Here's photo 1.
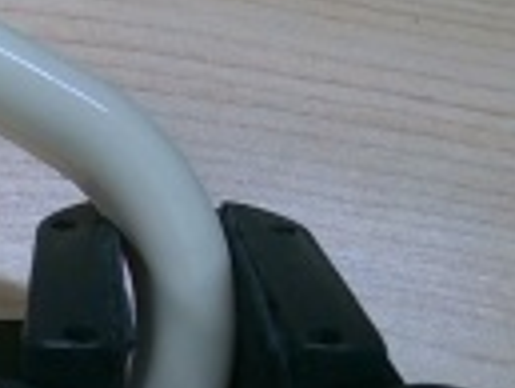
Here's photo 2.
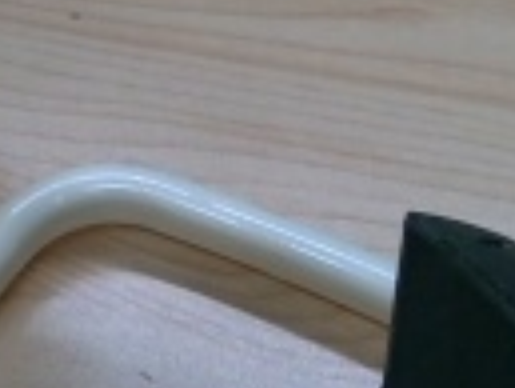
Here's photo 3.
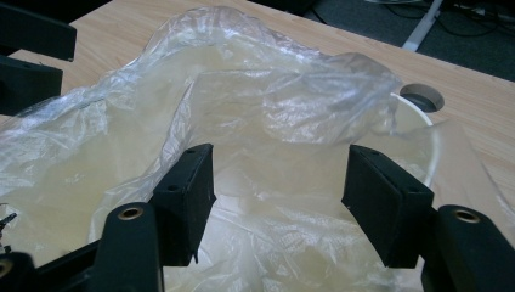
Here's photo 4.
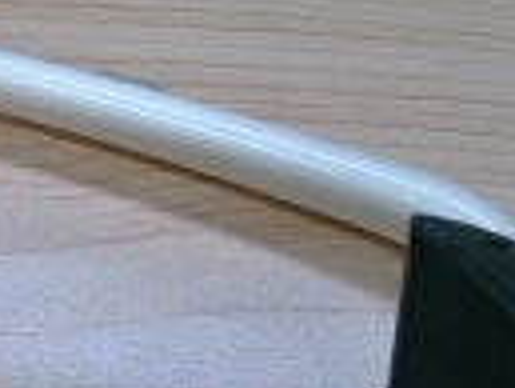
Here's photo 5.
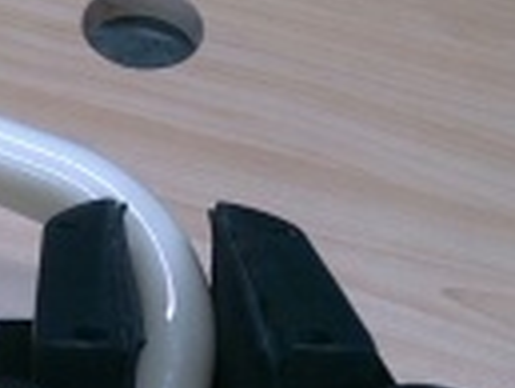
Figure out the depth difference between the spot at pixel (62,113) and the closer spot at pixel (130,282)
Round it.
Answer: 24 cm
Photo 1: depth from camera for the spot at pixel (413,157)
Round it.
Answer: 15 cm
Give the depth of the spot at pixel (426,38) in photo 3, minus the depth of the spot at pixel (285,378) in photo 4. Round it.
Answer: 132 cm
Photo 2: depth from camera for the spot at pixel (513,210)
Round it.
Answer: 19 cm
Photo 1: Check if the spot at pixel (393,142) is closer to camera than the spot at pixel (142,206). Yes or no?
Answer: no
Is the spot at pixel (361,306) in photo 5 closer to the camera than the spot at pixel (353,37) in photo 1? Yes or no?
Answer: no
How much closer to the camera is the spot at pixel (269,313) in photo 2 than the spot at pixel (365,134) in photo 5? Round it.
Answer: 17 cm
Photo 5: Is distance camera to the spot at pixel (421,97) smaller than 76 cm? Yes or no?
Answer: yes
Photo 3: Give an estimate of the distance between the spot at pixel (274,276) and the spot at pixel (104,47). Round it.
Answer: 41 cm
